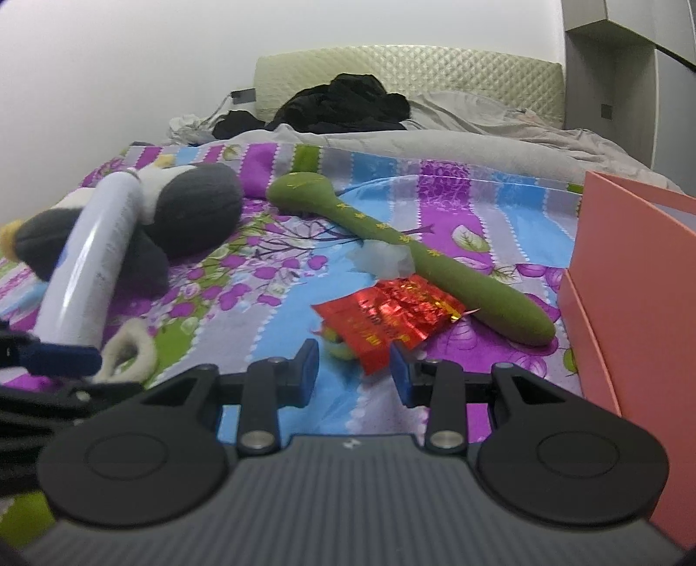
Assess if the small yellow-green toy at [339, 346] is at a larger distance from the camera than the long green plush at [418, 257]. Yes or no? no
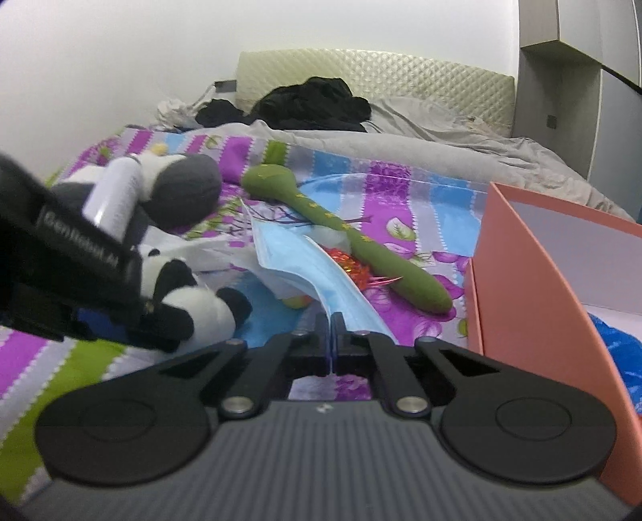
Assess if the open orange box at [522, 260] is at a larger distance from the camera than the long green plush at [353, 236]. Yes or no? no
